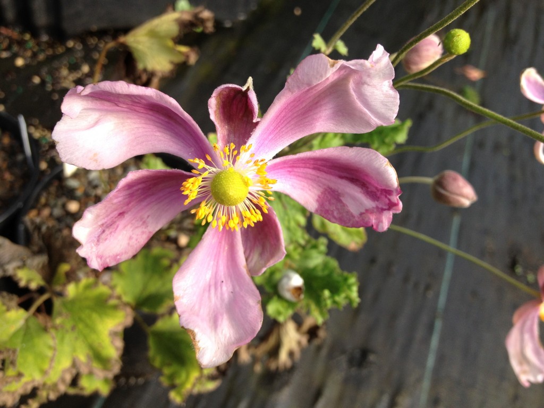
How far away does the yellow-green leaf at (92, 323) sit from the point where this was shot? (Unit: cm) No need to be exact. 16
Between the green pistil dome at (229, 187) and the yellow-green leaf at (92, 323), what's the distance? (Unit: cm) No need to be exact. 6
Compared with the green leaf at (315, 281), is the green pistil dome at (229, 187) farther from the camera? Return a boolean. false
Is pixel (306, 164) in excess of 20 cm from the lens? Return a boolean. false
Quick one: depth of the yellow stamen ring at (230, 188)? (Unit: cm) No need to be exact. 13
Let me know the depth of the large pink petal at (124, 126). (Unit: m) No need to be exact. 0.12
